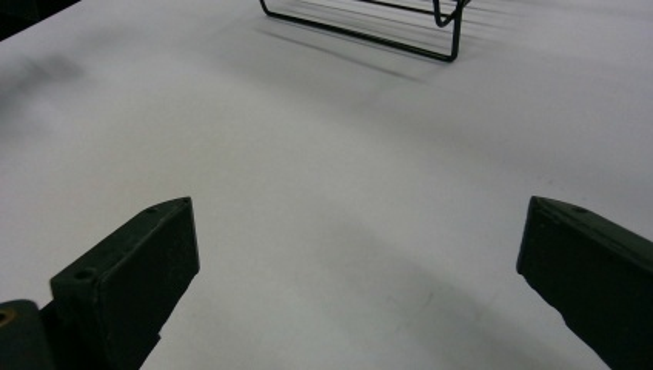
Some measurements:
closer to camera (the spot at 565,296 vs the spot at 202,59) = The spot at 565,296
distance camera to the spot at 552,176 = 15.9 centimetres
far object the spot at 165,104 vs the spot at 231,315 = The spot at 165,104
